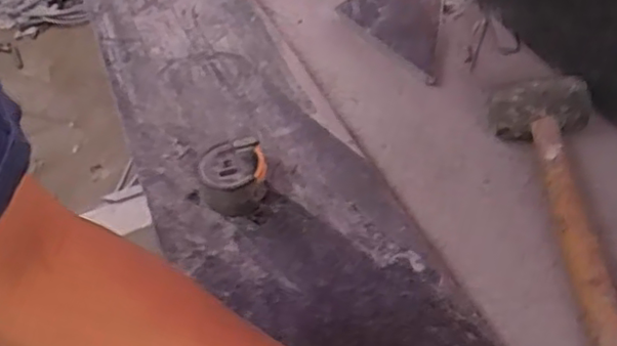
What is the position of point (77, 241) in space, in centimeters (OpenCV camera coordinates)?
(-12.0, 3.6, 34.6)

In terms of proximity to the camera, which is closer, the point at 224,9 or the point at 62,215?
the point at 62,215

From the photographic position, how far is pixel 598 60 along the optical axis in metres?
0.710

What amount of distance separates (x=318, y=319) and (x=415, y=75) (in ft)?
1.233

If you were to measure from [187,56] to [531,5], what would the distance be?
44.8 cm

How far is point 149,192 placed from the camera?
2.214 ft

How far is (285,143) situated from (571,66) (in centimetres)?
34.9

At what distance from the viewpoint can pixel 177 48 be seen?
87.5 cm

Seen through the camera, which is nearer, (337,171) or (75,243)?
(75,243)

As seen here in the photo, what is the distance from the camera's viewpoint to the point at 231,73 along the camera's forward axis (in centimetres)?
81.5

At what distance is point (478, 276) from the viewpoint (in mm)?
590

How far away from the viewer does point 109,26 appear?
3.081 feet

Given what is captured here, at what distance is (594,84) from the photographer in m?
0.724

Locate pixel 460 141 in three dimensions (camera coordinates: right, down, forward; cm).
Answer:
(16.8, -3.5, 71.5)

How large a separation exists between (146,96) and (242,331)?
1.595ft

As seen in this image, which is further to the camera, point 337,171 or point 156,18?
point 156,18

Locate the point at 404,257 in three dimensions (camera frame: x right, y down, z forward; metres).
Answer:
(0.086, 0.076, 0.581)

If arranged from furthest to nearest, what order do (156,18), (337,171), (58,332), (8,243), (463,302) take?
(156,18), (337,171), (463,302), (58,332), (8,243)

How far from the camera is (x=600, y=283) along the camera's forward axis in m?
0.530

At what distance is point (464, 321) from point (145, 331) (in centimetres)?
28.0

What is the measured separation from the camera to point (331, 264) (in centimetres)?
58.4

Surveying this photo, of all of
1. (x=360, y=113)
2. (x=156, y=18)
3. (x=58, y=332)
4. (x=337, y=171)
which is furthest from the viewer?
(x=156, y=18)

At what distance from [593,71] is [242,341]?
540mm
